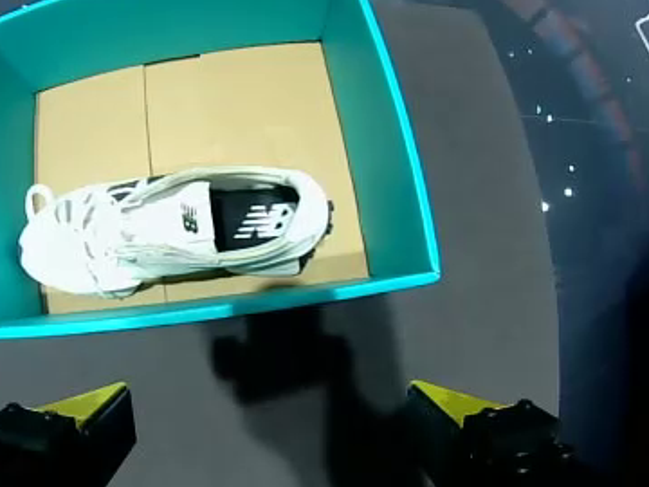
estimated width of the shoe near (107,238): 7.5 centimetres.
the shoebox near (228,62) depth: 39.7 centimetres.
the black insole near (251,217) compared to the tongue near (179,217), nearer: The tongue.
